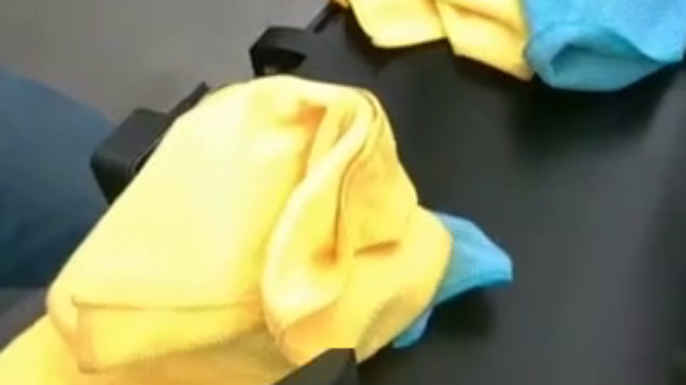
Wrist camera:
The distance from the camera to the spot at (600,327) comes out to 0.346m.
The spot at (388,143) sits 0.332m from the camera.
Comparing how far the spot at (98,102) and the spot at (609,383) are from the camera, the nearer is the spot at (609,383).
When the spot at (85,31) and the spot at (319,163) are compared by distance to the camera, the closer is the spot at (319,163).
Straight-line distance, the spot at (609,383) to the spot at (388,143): 0.160m.
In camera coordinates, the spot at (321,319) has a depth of 0.287m.
